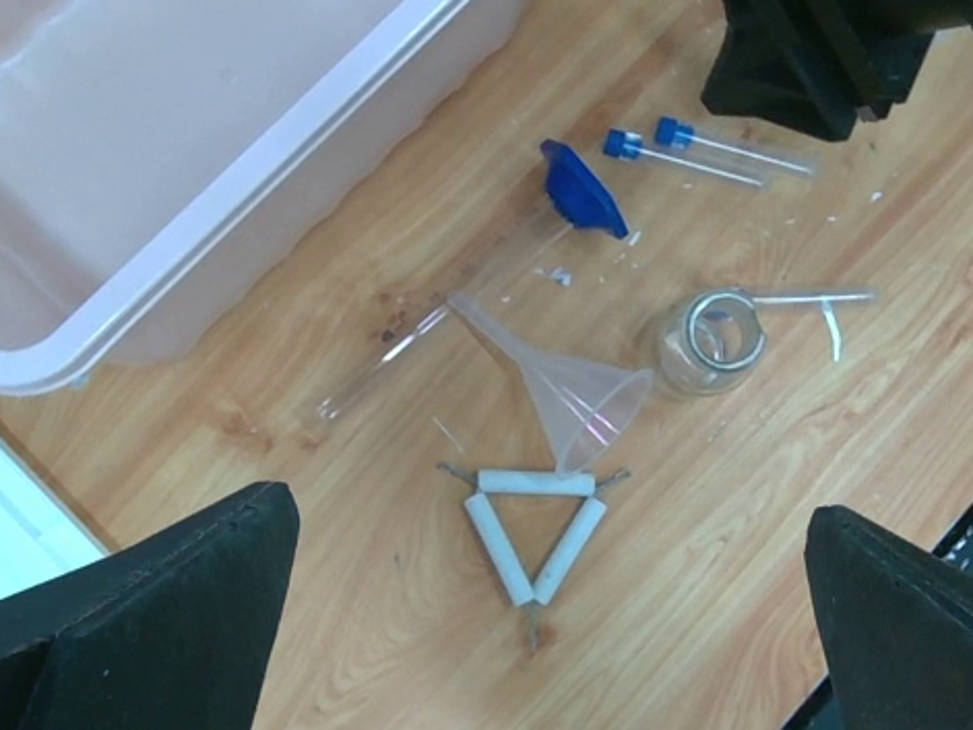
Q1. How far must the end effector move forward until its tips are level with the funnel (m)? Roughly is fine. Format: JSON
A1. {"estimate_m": 0.18}

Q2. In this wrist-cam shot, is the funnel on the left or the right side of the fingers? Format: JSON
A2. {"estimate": "right"}

